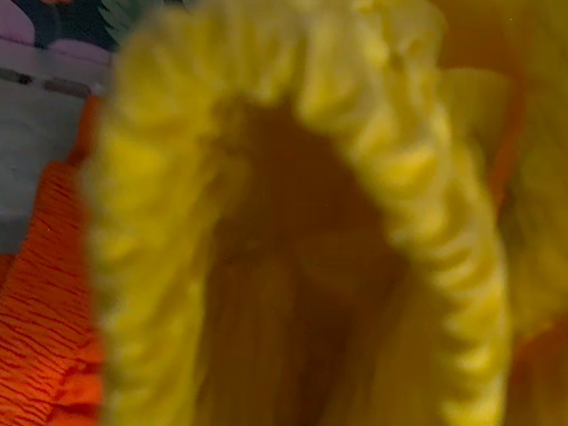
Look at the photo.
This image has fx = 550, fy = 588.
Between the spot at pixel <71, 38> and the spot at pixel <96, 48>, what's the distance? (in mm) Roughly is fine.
Looks like 16 mm.

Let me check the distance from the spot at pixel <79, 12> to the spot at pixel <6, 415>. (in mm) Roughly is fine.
Somewhere around 234 mm.

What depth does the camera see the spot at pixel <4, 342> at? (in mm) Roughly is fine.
Roughly 268 mm.

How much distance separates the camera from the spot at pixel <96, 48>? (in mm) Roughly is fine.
I'd estimate 395 mm.

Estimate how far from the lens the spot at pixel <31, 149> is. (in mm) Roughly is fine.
I'd estimate 354 mm.

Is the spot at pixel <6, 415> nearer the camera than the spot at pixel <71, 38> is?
Yes

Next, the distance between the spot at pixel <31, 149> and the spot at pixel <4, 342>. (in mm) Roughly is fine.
130 mm

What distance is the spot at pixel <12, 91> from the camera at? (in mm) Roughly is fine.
Maybe 363 mm.

